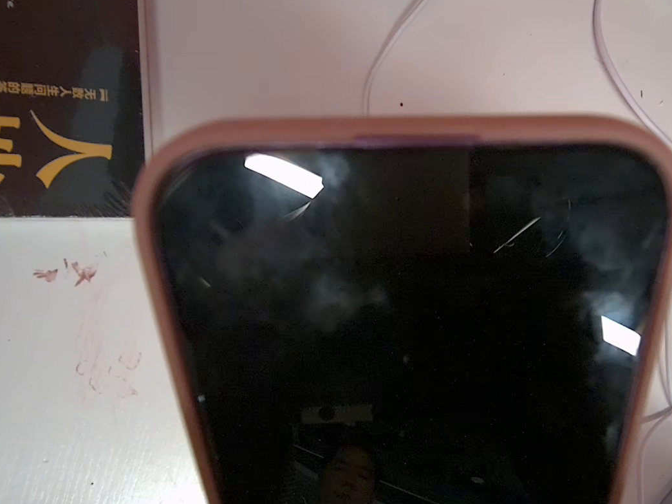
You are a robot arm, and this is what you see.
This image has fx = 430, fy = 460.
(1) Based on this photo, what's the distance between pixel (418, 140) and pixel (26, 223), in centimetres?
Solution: Around 24.7 centimetres.
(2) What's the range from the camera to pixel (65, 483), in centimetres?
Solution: Around 24.1 centimetres.
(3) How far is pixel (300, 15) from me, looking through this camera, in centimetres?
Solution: Around 26.8 centimetres.
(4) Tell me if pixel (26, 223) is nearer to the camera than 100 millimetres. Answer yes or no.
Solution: No.
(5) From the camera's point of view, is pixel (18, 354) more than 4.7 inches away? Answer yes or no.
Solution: Yes.
